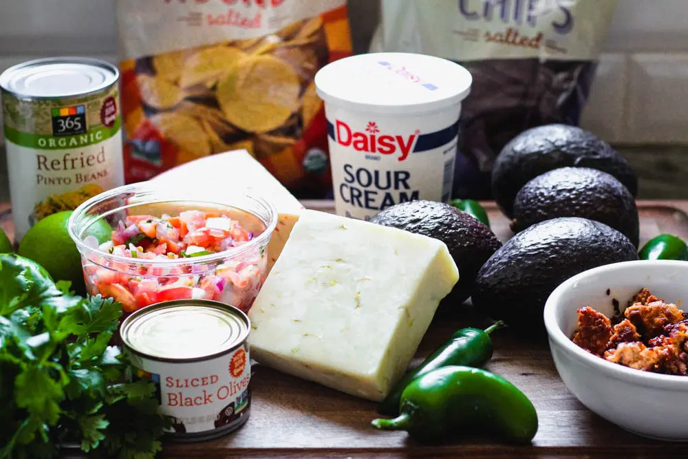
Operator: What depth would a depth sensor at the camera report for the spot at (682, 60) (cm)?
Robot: 107.3 cm
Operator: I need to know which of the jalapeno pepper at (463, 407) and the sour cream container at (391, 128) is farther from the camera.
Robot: the sour cream container
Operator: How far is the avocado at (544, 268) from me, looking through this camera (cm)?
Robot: 77.7 cm
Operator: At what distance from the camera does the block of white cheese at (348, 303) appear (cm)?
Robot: 76.3 cm
